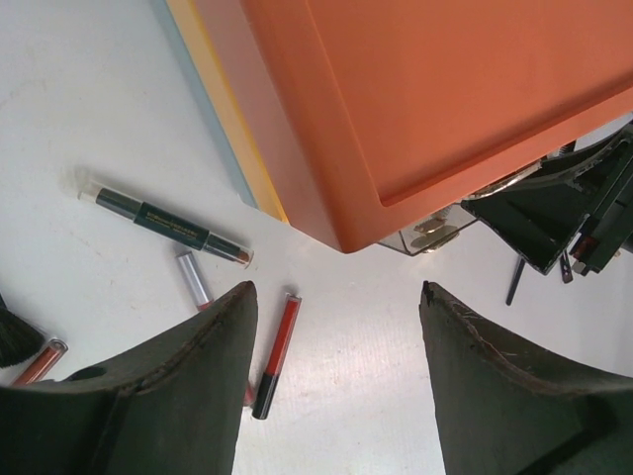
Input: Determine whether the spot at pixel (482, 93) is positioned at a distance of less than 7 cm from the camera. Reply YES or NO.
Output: NO
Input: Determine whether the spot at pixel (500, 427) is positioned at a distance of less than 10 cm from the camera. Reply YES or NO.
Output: YES
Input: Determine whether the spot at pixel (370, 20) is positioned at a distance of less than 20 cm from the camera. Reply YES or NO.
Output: YES
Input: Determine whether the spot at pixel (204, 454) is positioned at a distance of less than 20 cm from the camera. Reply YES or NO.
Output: YES
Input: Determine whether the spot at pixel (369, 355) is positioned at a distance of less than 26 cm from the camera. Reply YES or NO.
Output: NO
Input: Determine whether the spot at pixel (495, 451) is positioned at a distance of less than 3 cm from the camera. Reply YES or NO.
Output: NO
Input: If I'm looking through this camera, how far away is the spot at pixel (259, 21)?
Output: 11.3 cm
